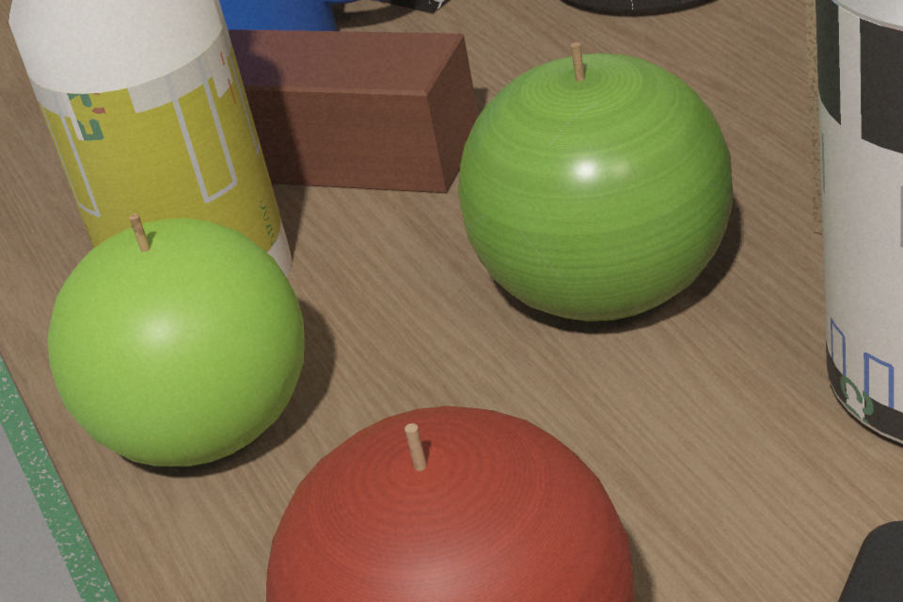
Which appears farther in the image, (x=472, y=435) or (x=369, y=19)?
(x=369, y=19)

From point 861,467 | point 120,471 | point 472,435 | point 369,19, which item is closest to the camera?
point 472,435

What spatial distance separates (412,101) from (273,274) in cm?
10.1

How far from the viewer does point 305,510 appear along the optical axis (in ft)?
1.042

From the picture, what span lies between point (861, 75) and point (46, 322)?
0.268 meters

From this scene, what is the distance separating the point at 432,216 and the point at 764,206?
0.335 feet

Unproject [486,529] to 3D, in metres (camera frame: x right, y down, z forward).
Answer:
(0.007, 0.043, 0.302)

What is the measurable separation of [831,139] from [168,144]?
7.10 inches

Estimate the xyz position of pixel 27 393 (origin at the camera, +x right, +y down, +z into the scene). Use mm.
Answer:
(-123, 27, 467)

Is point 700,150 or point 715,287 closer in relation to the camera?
point 700,150

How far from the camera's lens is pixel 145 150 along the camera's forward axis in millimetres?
436

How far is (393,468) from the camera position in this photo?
0.313 meters

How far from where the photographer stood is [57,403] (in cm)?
46.0

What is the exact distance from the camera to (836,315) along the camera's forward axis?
0.386 m

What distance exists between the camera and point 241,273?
40.3cm

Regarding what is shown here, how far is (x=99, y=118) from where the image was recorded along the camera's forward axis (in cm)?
43.0

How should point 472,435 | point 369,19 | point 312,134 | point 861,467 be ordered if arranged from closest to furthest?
point 472,435
point 861,467
point 312,134
point 369,19

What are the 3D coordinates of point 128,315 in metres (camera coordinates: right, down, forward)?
(-0.079, 0.004, 0.392)

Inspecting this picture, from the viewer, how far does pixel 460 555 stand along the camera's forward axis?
0.980ft

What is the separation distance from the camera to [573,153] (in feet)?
1.327

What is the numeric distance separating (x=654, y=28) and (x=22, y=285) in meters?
0.236

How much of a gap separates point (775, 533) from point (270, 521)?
126 millimetres
